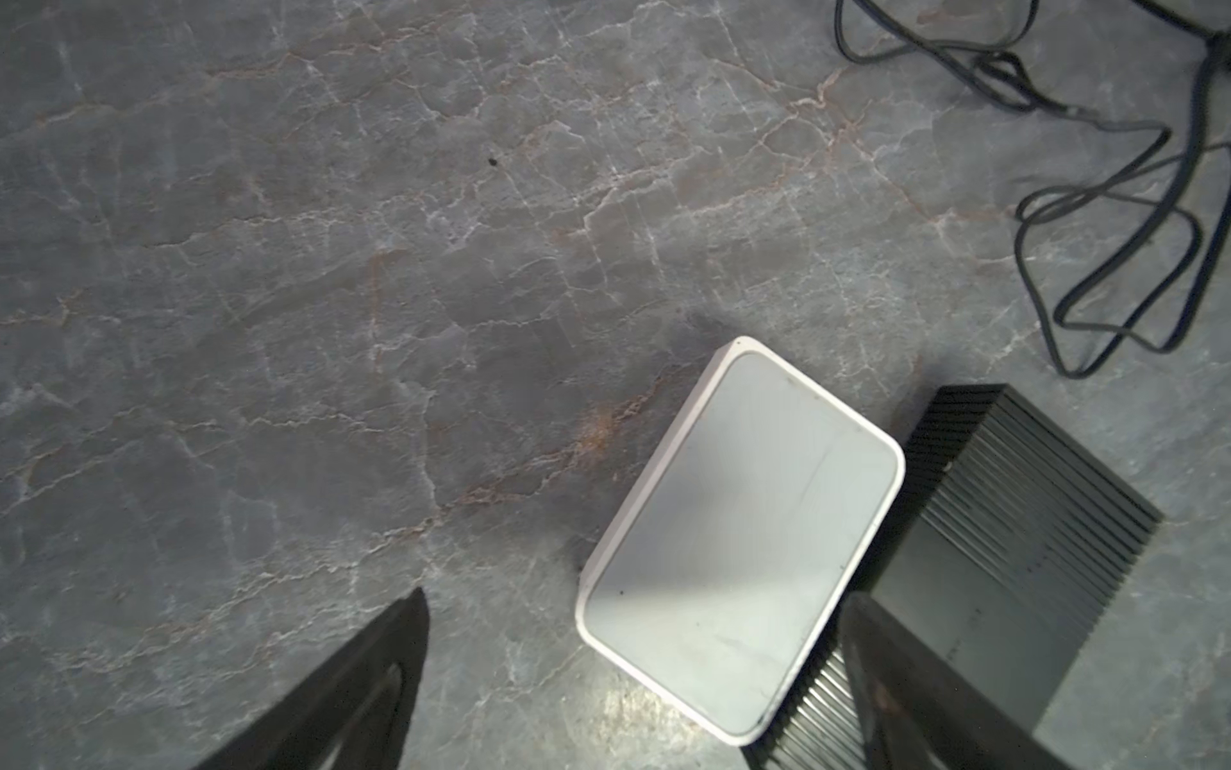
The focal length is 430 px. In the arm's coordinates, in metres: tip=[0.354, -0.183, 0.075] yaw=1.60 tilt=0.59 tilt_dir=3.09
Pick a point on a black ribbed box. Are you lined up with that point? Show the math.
Black ribbed box: pixel (1015, 533)
Spot straight below the gripper: (611, 570)
Gap right in the image ≈ 0.130 m
Gap up in the image ≈ 0.009 m
Image right, in the arm's axes = (cos(yaw), sin(yaw)) = (cos(1.60), sin(1.60)) = (-0.029, 1.000)
Image up, in the arm's axes = (-sin(yaw), cos(yaw)) = (-1.000, -0.029)
Move = gap right · image right + gap up · image up = 0.130 · (-0.029, 1.000) + 0.009 · (-1.000, -0.029) = (-0.013, 0.130) m
Target = tip + move = (0.354, -0.183) + (-0.013, 0.130) = (0.341, -0.053) m
Distance to move = √((-0.013)² + 0.130²) = 0.131 m
Lined up (within 0.02 m)? 0.131 ≥ 0.02, so no
